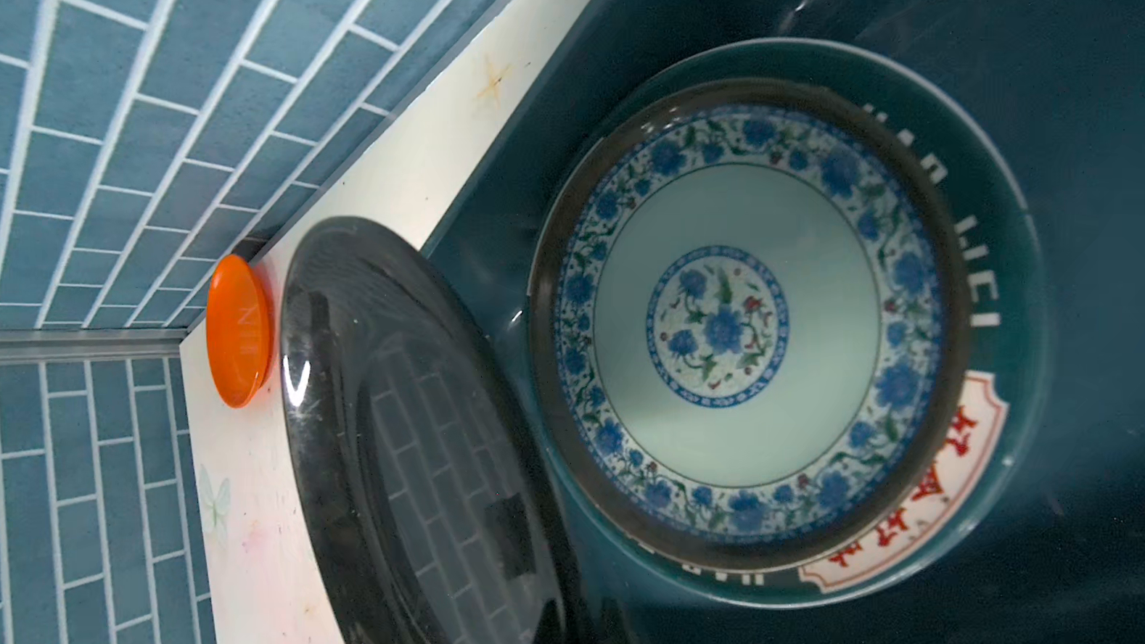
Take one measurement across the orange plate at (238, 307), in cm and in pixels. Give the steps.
Actual size ~ 14.7 cm
Edge pixels: (239, 257), (239, 407)
Size in the image = 407 - 257 = 150 px
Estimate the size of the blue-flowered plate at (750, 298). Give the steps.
Actual size ~ 15.2 cm
Edge pixels: (532, 323), (967, 323)
Size in the image = 967 - 532 = 435 px
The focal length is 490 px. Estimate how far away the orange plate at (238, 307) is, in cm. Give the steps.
Depth = focal length * actual size / size in the image = 490 * 14.7 / 150 = 48.0 cm
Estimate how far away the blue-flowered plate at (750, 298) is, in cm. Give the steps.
Depth = focal length * actual size / size in the image = 490 * 15.2 / 435 = 17.1 cm
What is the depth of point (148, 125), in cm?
35.2
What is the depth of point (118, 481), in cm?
65.1
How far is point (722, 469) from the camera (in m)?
0.18
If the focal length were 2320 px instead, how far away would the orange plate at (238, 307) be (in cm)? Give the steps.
Depth = focal length * actual size / size in the image = 2320 * 14.7 / 150 = 227.4 cm
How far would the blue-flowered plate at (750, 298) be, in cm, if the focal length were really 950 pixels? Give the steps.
Depth = focal length * actual size / size in the image = 950 * 15.2 / 435 = 33.2 cm
